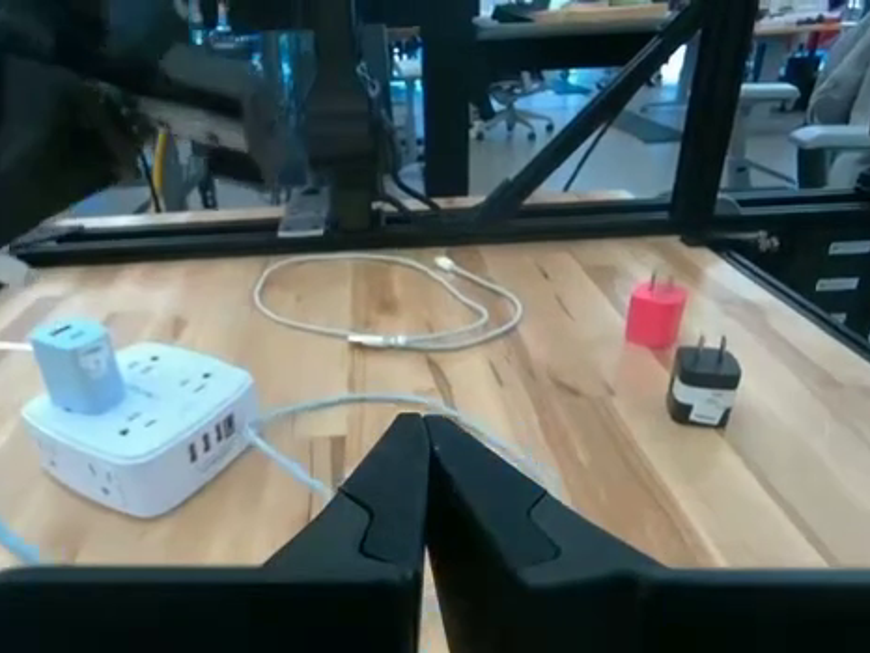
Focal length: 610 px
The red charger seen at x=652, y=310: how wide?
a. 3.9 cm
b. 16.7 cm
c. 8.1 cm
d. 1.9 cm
a. 3.9 cm
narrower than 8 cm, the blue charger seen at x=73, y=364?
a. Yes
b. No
a. Yes
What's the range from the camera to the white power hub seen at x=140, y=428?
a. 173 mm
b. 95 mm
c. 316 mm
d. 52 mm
c. 316 mm
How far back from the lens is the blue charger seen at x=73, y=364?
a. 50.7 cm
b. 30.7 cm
b. 30.7 cm
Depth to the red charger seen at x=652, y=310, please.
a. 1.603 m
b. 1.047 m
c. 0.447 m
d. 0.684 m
c. 0.447 m
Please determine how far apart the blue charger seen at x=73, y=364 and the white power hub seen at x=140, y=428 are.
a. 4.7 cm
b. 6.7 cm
a. 4.7 cm
